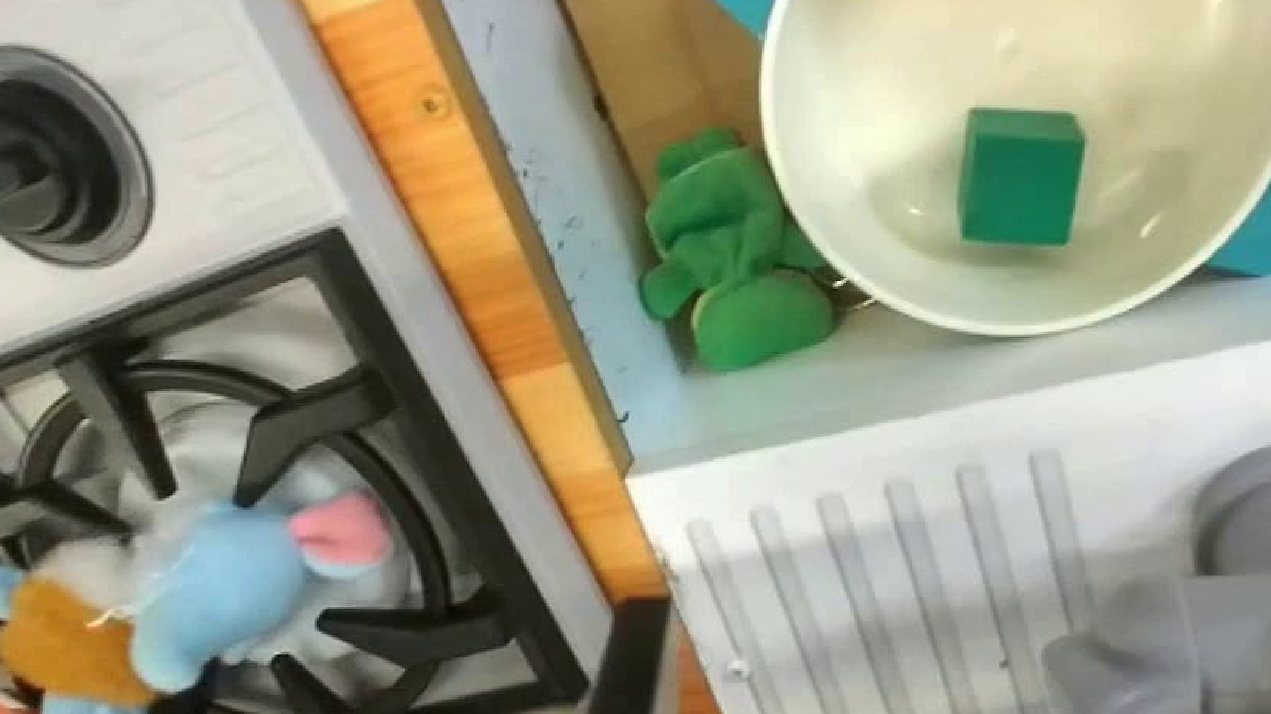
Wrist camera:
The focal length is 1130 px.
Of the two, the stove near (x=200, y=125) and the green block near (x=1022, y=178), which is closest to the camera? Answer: the stove
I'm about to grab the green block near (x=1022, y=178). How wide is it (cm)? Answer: 3.1 centimetres
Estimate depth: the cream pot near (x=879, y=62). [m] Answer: 0.310 metres
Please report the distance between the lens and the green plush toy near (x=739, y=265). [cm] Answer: 33.3 centimetres
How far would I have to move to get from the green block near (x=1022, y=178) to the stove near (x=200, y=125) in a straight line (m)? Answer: 0.200 metres
